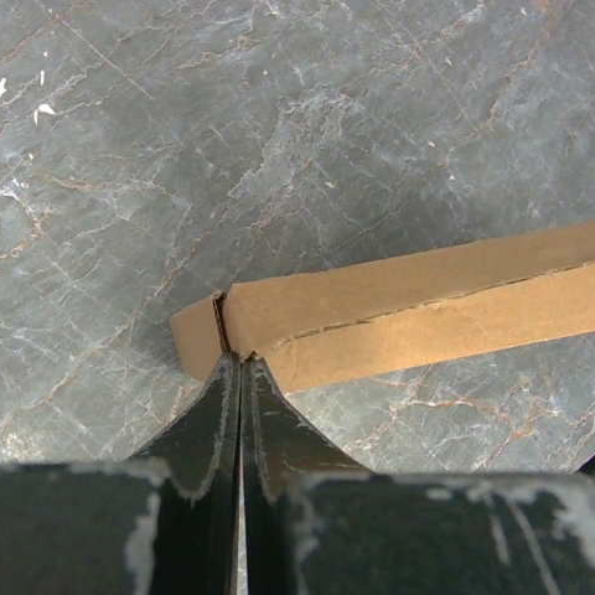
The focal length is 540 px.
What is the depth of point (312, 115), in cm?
31.0
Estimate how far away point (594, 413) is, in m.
0.33
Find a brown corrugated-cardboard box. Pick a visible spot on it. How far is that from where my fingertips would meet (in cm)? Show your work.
Where the fingertips would meet: pixel (241, 366), depth ~ 14.9 cm
Brown corrugated-cardboard box: pixel (431, 306), depth ~ 16.3 cm
Ahead = object depth - fingertip depth = 16.3 - 14.9 = 1.4 cm
Right of the fingertips ~ 5.8 cm
Down from the fingertips ~ -1.6 cm
Straight-line distance = sqrt(ahead**2 + right**2 + down**2) = sqrt(1.4**2 + 5.8**2 + (-1.6)**2) = 6.2 cm
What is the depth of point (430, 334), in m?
0.17
